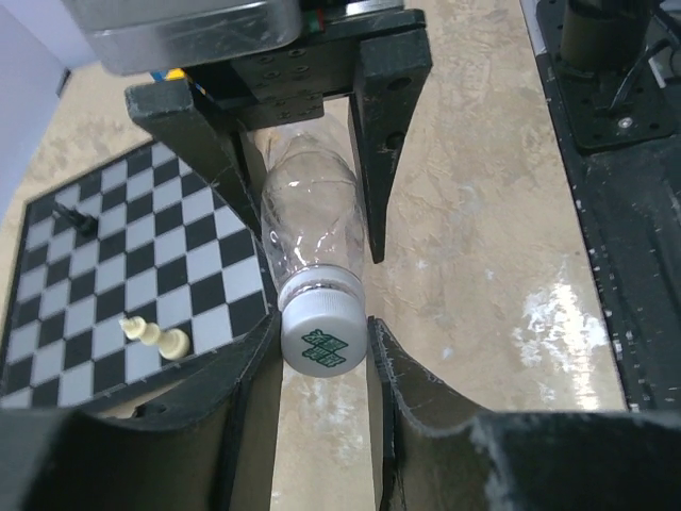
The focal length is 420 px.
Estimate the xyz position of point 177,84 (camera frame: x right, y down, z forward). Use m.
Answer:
(-0.052, -0.053, 0.125)

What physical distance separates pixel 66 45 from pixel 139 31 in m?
0.83

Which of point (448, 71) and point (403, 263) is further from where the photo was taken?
point (448, 71)

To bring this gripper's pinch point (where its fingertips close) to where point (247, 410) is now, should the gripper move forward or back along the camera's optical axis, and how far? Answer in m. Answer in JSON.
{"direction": "back", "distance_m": 0.060}

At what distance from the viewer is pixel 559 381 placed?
27.7 cm

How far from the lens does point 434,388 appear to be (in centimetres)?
8.5

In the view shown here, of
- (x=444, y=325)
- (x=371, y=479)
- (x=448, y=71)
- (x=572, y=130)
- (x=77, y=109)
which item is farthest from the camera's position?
(x=77, y=109)

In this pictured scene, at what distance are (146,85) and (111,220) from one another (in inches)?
15.58

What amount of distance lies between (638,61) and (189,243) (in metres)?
0.43

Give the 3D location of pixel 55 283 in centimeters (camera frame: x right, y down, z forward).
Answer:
(-31.6, 2.7, 44.5)

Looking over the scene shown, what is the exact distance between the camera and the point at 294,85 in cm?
15.6

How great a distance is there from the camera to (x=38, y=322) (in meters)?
0.43

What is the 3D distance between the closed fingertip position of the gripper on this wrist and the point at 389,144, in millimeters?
76

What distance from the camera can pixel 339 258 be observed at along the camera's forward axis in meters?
0.15

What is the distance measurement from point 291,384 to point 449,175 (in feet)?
0.75

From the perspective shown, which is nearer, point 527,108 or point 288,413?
point 288,413

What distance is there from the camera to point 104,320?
1.308 feet

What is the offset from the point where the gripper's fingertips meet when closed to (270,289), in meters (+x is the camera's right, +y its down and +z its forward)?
(-0.057, 0.001, 0.208)

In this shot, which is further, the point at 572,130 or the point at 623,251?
the point at 572,130

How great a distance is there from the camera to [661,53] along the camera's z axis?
351 mm

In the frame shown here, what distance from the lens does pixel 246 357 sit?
0.10m

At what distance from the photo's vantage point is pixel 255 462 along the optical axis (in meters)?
0.10

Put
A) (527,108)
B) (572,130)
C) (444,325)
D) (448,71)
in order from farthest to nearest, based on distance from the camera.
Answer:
(448,71)
(527,108)
(572,130)
(444,325)

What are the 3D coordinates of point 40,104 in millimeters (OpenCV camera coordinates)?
(-512, -257, 686)

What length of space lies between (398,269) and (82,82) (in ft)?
2.18

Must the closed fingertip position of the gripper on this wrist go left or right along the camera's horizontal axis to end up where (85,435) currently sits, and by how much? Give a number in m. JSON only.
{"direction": "left", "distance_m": 0.017}

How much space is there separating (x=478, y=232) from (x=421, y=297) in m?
0.07
